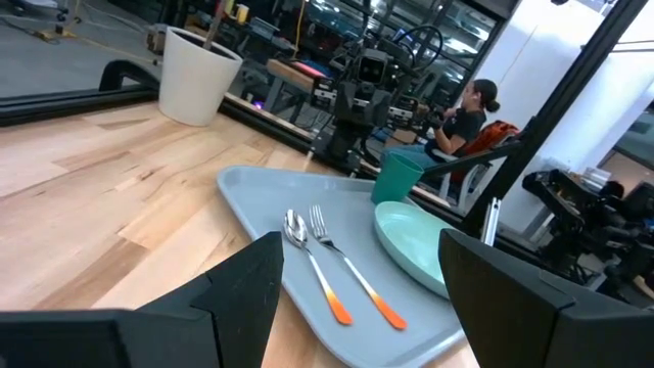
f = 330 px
Q: Of the two, pixel (x=472, y=163) and pixel (x=399, y=175), which is closest to the camera?
A: Pixel (x=399, y=175)
Q: So which is further, pixel (x=591, y=152) or pixel (x=568, y=219)?
A: Pixel (x=591, y=152)
Q: How far back is pixel (x=348, y=191) relative to pixel (x=48, y=191), as seen by the camera? Round it.
A: Approximately 36 cm
Q: camera to pixel (x=199, y=44) distance pls
Round it.
A: Approximately 64 cm
